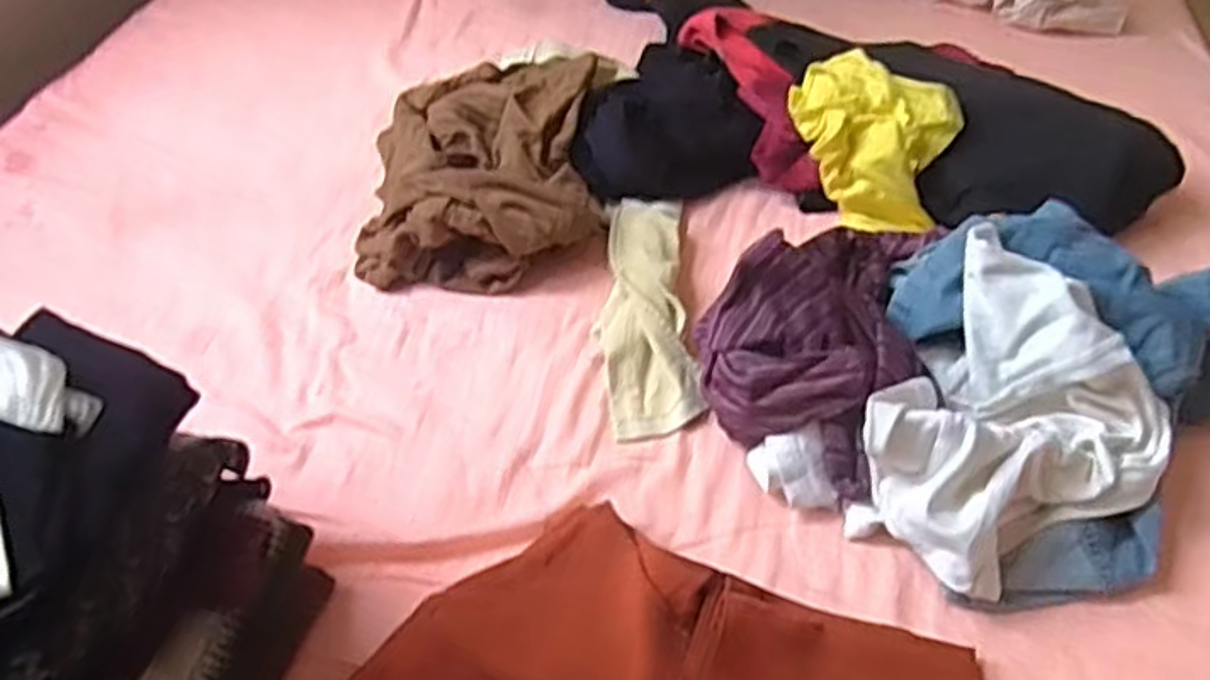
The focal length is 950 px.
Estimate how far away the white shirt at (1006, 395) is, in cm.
64.3
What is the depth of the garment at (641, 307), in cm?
82.7
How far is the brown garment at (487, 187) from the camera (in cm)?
93.6
